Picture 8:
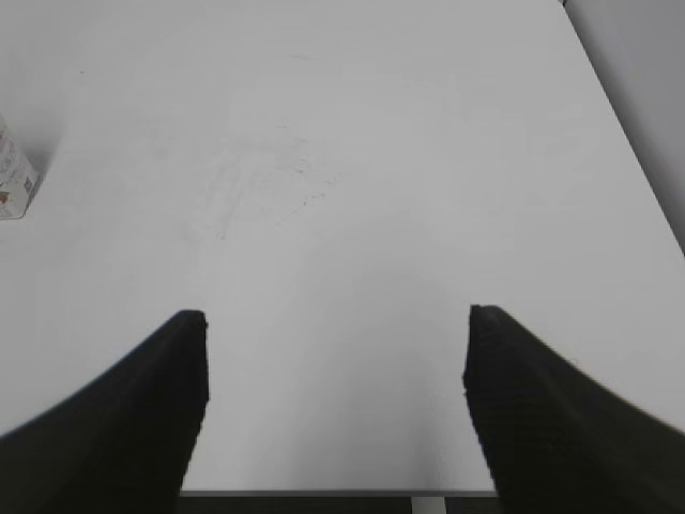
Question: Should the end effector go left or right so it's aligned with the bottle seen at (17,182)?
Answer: left

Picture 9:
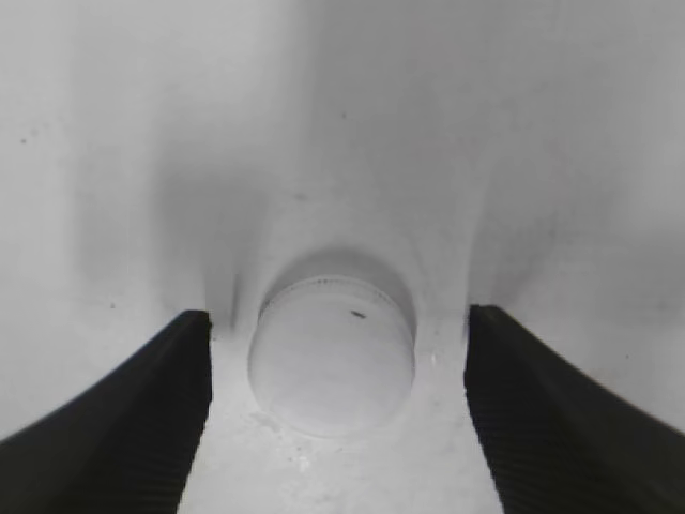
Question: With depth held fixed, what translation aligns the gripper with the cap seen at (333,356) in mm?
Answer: left: 2 millimetres; down: 4 millimetres

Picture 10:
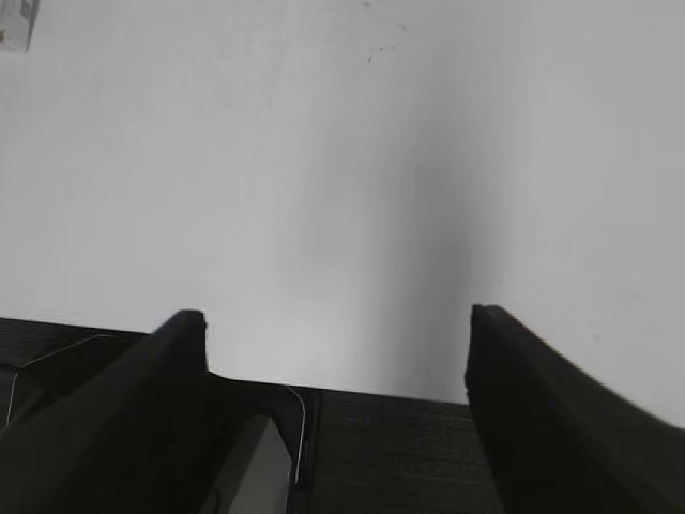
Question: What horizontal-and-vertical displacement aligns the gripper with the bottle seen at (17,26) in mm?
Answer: left: 204 millimetres; up: 56 millimetres

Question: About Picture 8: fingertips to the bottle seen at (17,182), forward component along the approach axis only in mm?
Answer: 316 millimetres

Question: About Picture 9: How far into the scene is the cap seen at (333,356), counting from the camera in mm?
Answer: 124 millimetres

